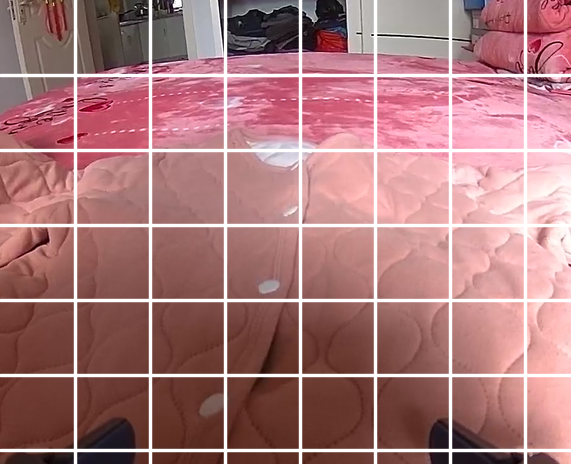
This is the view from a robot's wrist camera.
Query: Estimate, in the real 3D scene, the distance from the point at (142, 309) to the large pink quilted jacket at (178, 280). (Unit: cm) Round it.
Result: 3 cm
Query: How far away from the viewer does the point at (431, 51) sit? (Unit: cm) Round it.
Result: 221 cm
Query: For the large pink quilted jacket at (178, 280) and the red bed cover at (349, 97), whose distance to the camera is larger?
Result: the red bed cover
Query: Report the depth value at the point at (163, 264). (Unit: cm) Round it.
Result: 27 cm
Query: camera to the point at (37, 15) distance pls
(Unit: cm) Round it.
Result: 210 cm
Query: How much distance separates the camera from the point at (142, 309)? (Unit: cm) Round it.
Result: 23 cm
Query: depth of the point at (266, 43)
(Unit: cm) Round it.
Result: 236 cm
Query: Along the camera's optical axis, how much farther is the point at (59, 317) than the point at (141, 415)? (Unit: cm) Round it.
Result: 6 cm
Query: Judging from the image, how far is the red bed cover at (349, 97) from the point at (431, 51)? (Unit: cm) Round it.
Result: 179 cm
